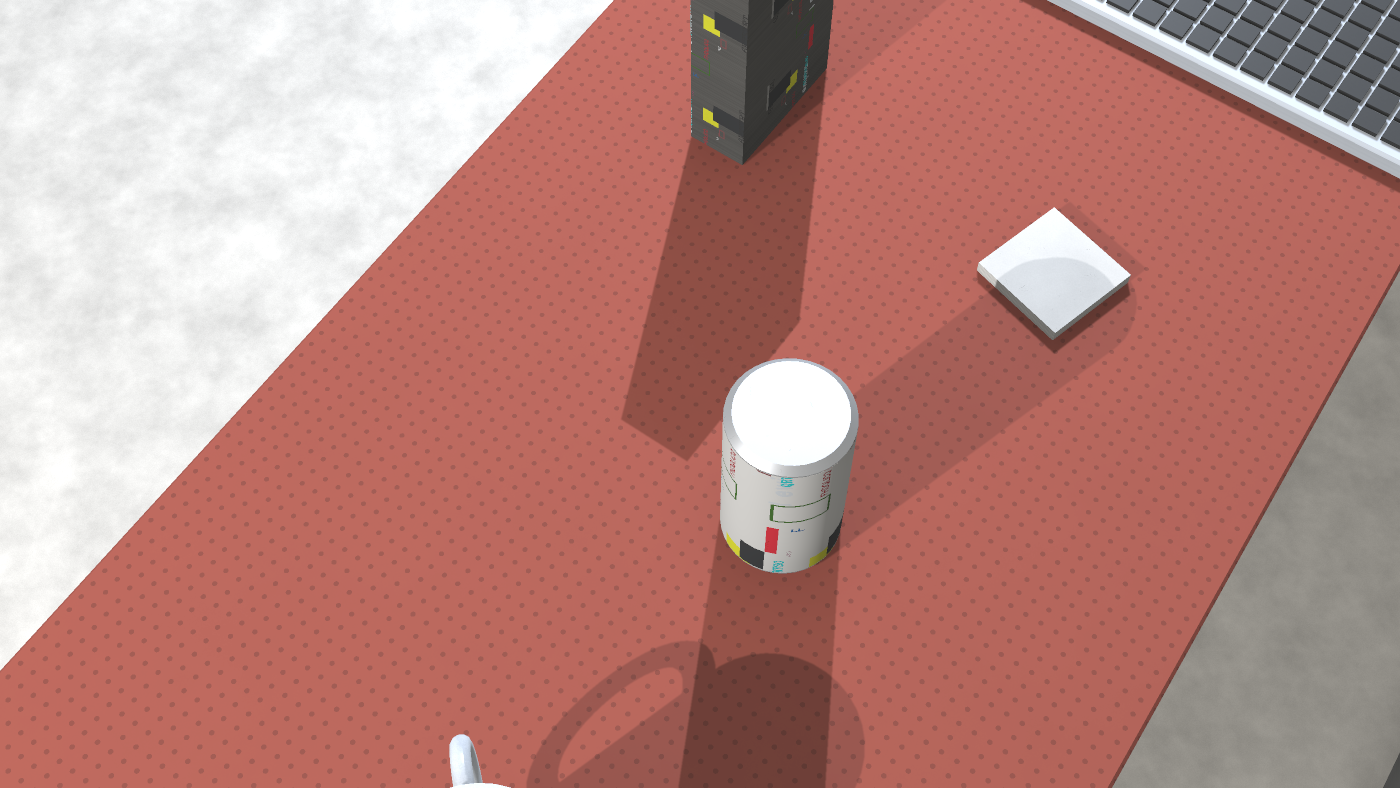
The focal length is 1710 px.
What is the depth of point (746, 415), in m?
0.829
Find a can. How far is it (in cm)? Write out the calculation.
Location: (786, 463)
Edge pixels: (722, 463), (850, 468)
Apparent size = sqrt((850 - 722)^2 + (468 - 463)^2) = 128 px
Actual size: about 6.3 cm
Depth = focal length * actual size / apparent size = 1710 * 6.3 / 128 = 84.2 cm
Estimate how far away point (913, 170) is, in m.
1.054
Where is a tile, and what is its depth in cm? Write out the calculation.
Location: (1053, 273)
Edge pixels: (1014, 236), (1093, 308)
Apparent size = sqrt((1093 - 1014)^2 + (308 - 236)^2) = 107 px
Actual size: about 6.4 cm
Depth = focal length * actual size / apparent size = 1710 * 6.4 / 107 = 102.3 cm
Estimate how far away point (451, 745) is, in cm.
78.8
